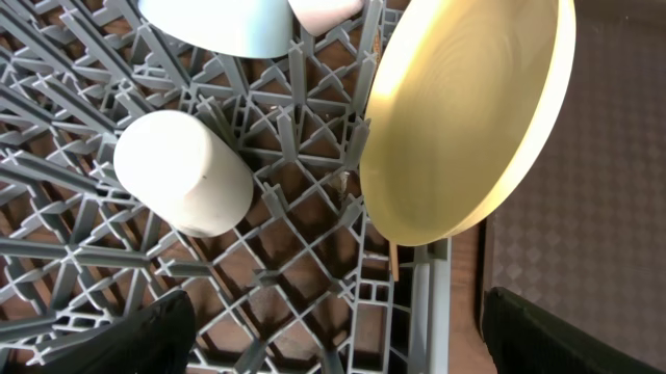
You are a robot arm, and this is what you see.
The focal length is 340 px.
Question: Determine whether the cup @ (181,170) is wider than 3 centimeters.
A: Yes
B: No
Answer: A

Question: Report the longest visible dimension of the cup @ (181,170).
A: 5.8 centimeters
B: 9.8 centimeters
Answer: B

Question: Tell me how far into the scene the cup @ (181,170) sits, measured from the camera.
A: 19.3 centimeters
B: 11.4 centimeters
Answer: A

Question: how far between the cup @ (181,170) and the yellow plate @ (475,71)
A: 32.7 centimeters
B: 18.2 centimeters
C: 58.7 centimeters
Answer: B

